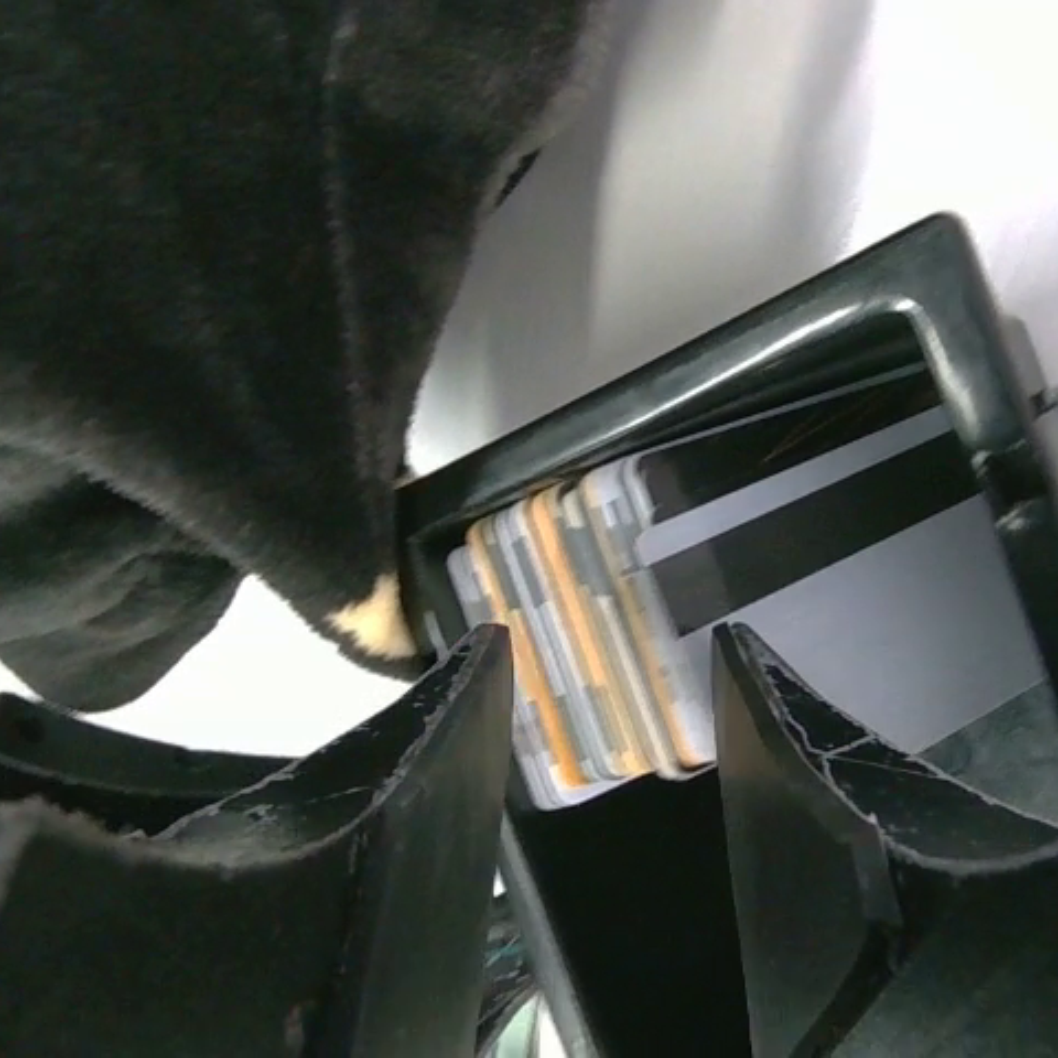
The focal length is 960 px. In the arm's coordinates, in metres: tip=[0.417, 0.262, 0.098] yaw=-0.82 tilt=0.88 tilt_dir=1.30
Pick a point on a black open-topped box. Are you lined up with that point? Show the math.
Black open-topped box: pixel (613, 865)
Spot straight below the gripper: (614, 637)
Gap right in the image ~ -0.012 m
Gap up in the image ~ -0.051 m
Image right, in the arm's axes = (cos(yaw), sin(yaw)) = (cos(-0.82), sin(-0.82)) = (0.682, -0.731)
Image up, in the arm's axes = (-sin(yaw), cos(yaw)) = (0.731, 0.682)
Move = gap right * image right + gap up * image up = -0.012 * (0.682, -0.731) + (-0.051) * (0.731, 0.682) = (-0.045, -0.026) m
Target = tip + move = (0.417, 0.262) + (-0.045, -0.026) = (0.372, 0.236) m
Distance to move = sqrt((-0.045)**2 + (-0.026)**2) = 0.052 m
Lined up (within 0.02 m)? 0.052 >= 0.02, so no
